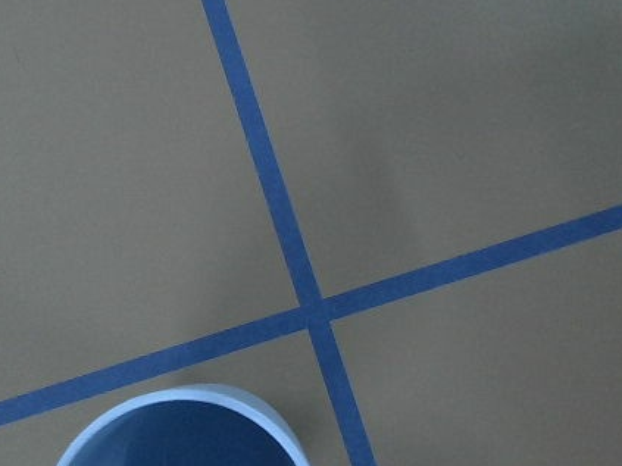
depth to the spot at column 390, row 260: 29.9 cm
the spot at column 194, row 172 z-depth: 30.1 cm
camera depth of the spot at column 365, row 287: 29.7 cm
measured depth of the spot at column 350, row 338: 29.5 cm
